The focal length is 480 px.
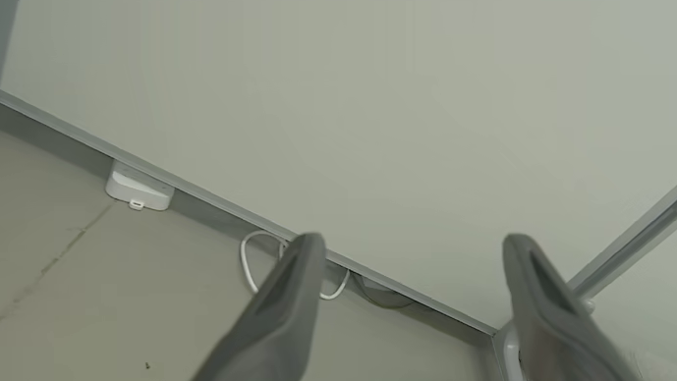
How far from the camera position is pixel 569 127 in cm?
66.8

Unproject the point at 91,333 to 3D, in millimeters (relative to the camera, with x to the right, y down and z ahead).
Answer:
(-291, 172, 619)

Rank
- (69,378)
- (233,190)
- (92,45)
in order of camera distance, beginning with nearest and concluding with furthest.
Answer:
(69,378) < (92,45) < (233,190)

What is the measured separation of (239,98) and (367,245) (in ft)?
1.024

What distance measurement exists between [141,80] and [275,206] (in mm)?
258

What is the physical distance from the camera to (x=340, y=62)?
0.664 meters

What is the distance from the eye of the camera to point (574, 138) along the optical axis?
67.5 centimetres

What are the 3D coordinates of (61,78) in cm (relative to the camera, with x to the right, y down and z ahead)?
(-37.3, -15.3, 73.0)

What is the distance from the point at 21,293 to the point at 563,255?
30.84 inches

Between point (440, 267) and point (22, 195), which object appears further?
point (440, 267)

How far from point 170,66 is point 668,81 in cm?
69.6

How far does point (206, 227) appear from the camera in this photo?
852 millimetres

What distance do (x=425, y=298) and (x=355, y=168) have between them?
0.299 metres

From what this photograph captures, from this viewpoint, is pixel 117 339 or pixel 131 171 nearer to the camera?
pixel 117 339

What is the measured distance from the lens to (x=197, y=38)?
675 millimetres

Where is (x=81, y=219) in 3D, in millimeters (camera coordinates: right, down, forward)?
(-358, 42, 744)

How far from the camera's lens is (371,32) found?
2.098ft

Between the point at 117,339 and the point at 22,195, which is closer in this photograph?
the point at 117,339

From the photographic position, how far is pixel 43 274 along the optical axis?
25.68 inches

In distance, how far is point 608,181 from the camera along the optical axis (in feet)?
2.307

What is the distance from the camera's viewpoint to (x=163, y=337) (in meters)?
0.660

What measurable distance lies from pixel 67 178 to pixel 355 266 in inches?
18.06

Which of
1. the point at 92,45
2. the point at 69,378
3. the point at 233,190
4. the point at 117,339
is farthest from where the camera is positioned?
the point at 233,190
